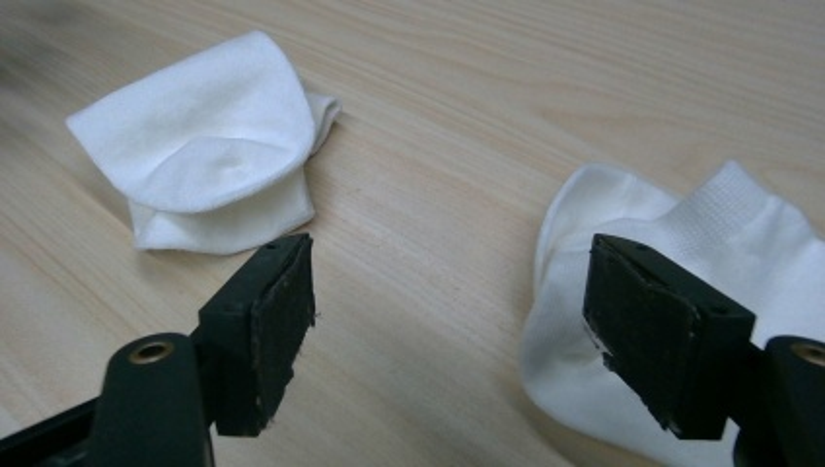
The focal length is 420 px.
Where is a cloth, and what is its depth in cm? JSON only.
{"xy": [201, 139], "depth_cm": 16.4}
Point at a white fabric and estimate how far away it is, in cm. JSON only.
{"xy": [757, 267], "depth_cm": 13.3}
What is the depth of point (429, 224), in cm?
15.4
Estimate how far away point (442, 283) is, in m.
0.141
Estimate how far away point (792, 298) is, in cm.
12.9
